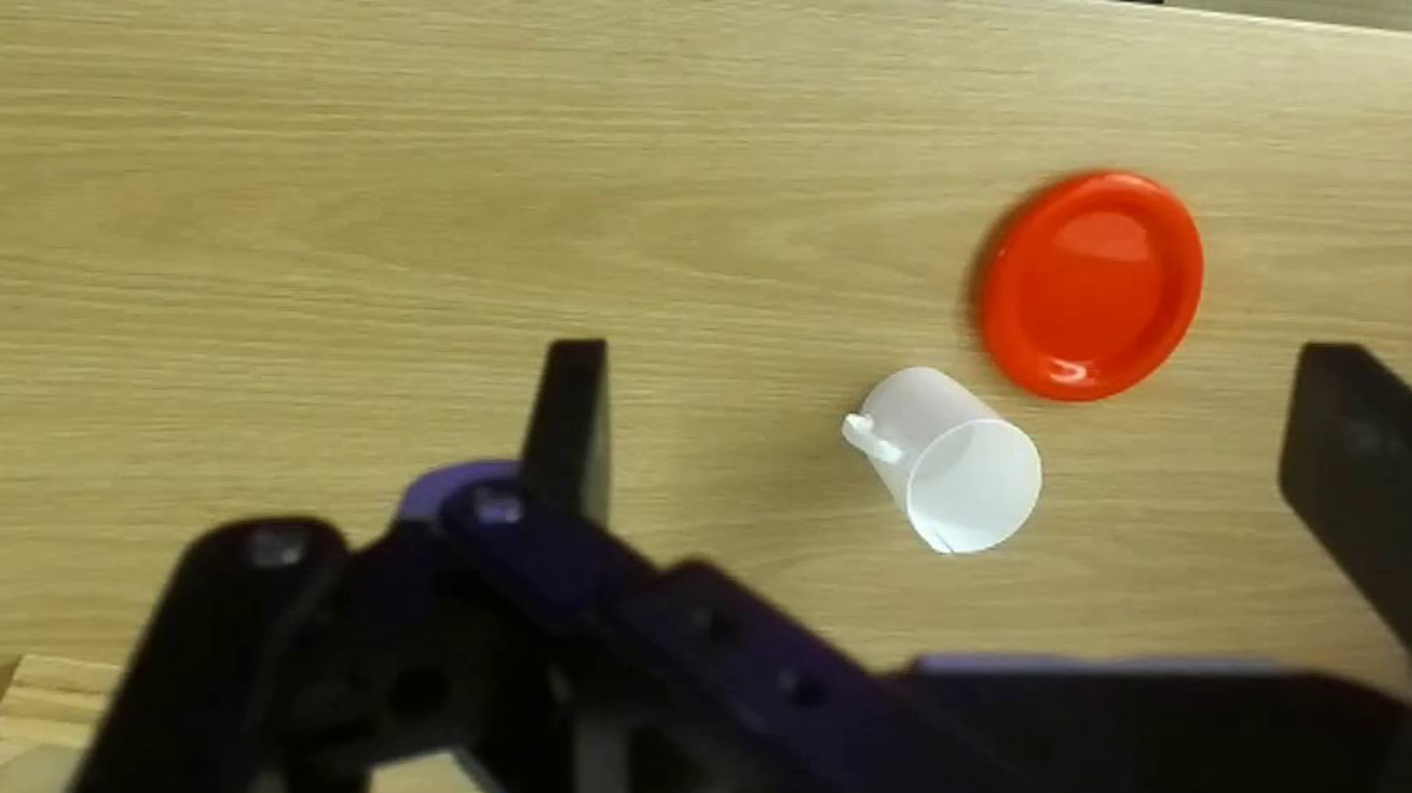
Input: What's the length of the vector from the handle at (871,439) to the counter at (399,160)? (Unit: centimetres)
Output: 27.4 centimetres
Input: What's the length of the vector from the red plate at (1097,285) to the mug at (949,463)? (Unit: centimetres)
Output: 15.1 centimetres
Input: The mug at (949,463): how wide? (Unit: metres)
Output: 0.067 metres
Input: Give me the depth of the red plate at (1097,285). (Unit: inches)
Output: 27.7 inches
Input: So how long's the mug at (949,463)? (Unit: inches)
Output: 4.2 inches
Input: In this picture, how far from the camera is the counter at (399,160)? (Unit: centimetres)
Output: 60.6 centimetres
